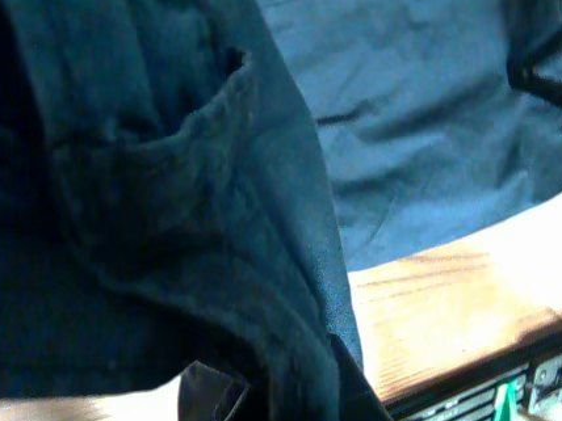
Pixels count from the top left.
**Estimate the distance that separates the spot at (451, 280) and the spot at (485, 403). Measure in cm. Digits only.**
14.8

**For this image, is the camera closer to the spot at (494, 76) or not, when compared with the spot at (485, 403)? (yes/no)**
yes

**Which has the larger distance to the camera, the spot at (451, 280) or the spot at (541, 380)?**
spot at (541, 380)

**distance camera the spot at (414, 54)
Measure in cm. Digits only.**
27.5

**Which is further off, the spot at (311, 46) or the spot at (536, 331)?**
spot at (536, 331)

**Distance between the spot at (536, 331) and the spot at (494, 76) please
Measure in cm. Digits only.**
28.1

